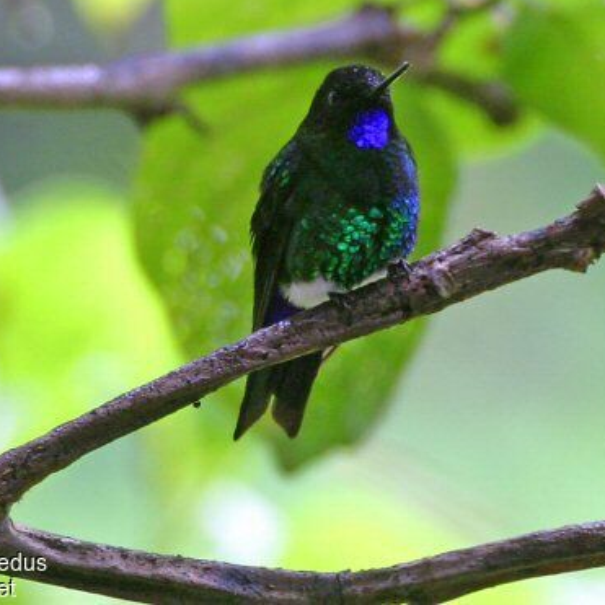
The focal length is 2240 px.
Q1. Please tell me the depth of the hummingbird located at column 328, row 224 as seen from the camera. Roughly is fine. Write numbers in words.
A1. Twenty inches

